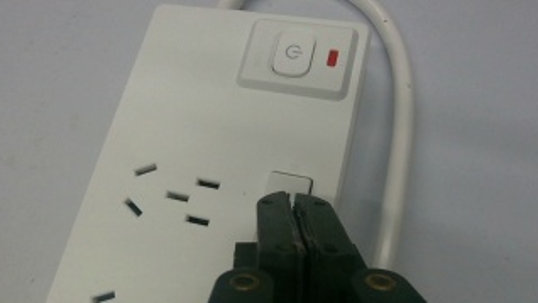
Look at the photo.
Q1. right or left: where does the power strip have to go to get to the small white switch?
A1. right

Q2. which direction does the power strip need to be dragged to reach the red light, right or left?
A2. right

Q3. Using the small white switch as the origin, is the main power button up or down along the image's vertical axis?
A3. up

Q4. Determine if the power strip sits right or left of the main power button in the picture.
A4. left

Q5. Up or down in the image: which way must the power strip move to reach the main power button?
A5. up

